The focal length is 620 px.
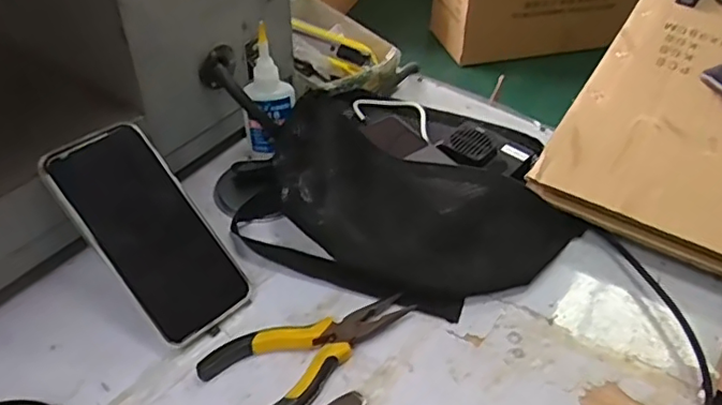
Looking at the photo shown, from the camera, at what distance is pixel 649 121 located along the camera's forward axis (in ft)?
2.001

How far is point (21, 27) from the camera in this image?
0.543 m

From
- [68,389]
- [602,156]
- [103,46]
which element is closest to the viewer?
[68,389]

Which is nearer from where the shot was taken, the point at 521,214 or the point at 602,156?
the point at 521,214

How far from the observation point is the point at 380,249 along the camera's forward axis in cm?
47.8

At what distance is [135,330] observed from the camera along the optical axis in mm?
456

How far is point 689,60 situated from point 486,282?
42.7 centimetres

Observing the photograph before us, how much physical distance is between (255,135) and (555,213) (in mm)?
283

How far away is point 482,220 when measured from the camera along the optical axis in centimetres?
49.2

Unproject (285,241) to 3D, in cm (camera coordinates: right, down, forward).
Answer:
(-6.3, 3.3, 52.7)

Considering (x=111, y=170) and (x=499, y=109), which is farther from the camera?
(x=499, y=109)

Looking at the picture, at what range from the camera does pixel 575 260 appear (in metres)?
0.525

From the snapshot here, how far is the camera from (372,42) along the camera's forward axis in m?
0.692

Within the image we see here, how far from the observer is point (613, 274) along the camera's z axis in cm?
51.7

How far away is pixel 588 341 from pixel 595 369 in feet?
0.084

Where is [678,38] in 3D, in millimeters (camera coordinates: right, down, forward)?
(391, -203, 743)

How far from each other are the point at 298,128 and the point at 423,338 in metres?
0.205

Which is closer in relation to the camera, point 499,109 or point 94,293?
point 94,293

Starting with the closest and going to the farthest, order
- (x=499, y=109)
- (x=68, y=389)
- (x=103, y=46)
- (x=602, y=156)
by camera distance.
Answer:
(x=68, y=389)
(x=103, y=46)
(x=602, y=156)
(x=499, y=109)

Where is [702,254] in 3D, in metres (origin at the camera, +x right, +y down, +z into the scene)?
(0.276, 0.042, 0.484)

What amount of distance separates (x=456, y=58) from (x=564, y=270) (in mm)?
1904

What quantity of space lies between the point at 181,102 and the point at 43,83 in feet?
0.394

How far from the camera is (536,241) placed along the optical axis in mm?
510
